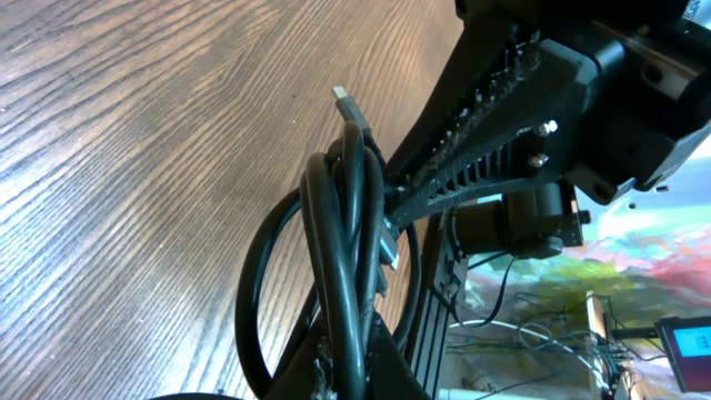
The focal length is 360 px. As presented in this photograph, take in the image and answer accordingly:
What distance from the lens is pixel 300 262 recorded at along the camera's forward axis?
29.7 cm

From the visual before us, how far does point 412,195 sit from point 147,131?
181 mm

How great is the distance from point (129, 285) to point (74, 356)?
0.040 meters

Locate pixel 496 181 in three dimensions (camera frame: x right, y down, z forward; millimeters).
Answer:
(57, -8, 146)

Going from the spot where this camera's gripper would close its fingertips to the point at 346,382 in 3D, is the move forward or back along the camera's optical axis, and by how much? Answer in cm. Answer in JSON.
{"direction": "back", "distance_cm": 3.0}

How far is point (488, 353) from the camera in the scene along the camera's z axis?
141.2 cm

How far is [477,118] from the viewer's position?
12.4 centimetres

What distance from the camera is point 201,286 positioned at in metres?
0.231

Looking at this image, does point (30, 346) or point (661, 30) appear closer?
point (661, 30)

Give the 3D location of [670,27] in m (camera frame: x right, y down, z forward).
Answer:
(0.094, -0.052, 0.107)

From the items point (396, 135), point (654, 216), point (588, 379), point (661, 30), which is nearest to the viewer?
point (661, 30)

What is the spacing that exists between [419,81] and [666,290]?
133.3cm

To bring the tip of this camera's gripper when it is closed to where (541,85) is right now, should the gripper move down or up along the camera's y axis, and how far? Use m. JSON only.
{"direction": "up", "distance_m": 0.070}

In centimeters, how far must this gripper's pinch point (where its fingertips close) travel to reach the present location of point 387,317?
28.7

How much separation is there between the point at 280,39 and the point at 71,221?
23.0cm

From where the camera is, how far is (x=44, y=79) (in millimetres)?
189

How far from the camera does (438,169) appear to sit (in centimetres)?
13.1

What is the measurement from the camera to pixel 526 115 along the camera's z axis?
117 mm

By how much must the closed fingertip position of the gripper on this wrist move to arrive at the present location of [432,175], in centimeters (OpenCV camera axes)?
(2.9, -4.3, 3.6)

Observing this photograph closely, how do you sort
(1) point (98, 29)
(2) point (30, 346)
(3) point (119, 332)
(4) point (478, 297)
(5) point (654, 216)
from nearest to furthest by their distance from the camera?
(2) point (30, 346), (3) point (119, 332), (1) point (98, 29), (5) point (654, 216), (4) point (478, 297)

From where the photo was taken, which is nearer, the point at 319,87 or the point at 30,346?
the point at 30,346

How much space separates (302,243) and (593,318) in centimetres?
138.3

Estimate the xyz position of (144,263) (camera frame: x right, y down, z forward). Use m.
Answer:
(-0.123, 0.037, 0.208)

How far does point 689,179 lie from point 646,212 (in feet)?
0.131

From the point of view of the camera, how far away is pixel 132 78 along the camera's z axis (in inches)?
8.80

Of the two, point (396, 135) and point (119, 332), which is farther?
point (396, 135)

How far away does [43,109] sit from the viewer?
0.610 feet
